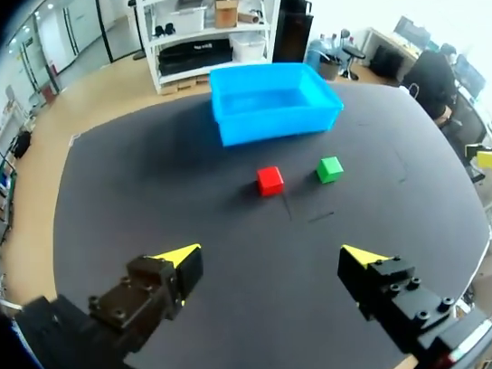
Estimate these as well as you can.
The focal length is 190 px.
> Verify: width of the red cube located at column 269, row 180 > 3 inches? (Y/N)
N.
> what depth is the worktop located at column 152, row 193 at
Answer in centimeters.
26.6 centimeters.
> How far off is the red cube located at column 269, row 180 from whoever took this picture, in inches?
10.6 inches.
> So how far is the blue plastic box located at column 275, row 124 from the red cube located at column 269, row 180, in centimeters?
10.3 centimeters.
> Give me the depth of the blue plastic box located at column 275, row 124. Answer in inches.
12.3 inches.
